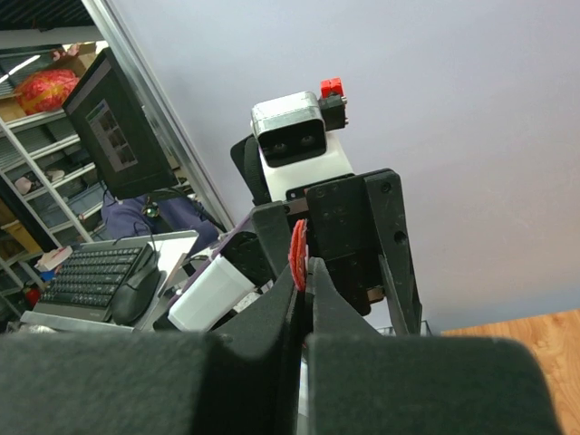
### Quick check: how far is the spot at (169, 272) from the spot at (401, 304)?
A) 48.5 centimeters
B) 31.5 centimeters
A

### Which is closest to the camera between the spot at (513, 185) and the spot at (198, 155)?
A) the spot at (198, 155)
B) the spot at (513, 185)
B

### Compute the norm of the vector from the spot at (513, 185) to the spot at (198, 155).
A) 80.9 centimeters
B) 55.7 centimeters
B

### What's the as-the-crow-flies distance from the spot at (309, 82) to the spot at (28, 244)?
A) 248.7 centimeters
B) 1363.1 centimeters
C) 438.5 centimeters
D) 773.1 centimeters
C

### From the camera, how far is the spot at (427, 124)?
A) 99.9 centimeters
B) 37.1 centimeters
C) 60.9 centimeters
C

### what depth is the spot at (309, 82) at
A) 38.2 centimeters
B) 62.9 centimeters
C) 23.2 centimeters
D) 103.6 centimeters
B

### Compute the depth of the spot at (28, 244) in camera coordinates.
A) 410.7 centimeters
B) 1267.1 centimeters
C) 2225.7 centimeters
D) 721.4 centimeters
A

